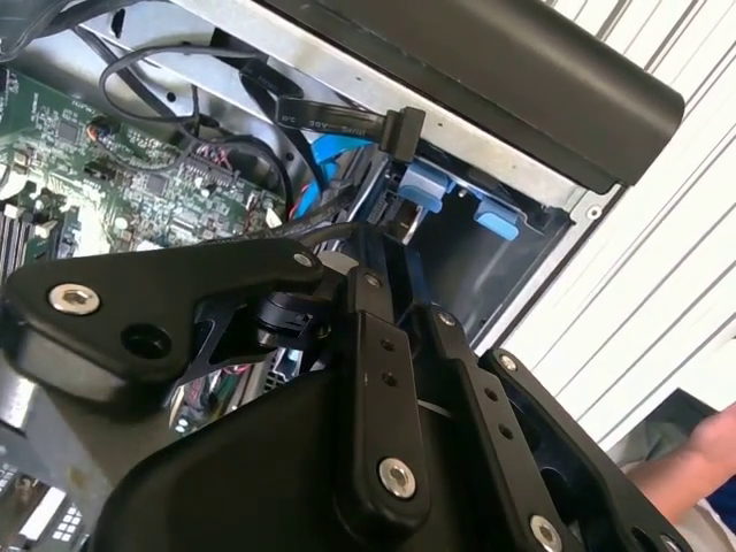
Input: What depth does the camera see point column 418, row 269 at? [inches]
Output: Approximately 6 inches.
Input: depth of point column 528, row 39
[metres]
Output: Roughly 0.13 metres.
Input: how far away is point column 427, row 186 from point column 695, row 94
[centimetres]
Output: ~25 centimetres
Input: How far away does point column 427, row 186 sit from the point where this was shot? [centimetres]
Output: It's roughly 16 centimetres from the lens.
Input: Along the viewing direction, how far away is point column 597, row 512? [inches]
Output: That's 3 inches.
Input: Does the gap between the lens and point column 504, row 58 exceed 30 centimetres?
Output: no
